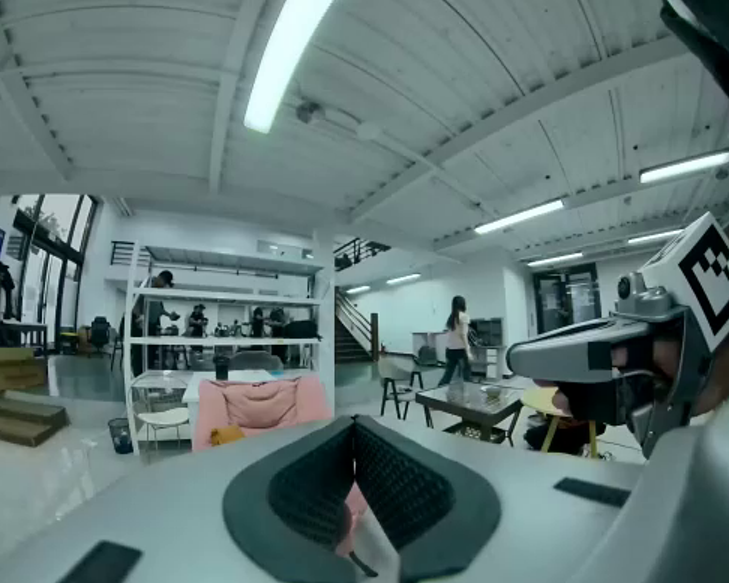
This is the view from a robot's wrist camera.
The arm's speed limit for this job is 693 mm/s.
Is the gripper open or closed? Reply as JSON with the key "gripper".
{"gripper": "closed"}
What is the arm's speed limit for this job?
693 mm/s
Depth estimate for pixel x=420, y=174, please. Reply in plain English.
Its depth is about 2.32 m.
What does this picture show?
A wide-angle view past a gripper's dark jaws into a bright, open indoor space with a pink chair, white metal shelves, a low table and several people in the background.
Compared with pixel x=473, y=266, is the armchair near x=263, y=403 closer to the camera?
Yes.
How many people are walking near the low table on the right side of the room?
One person
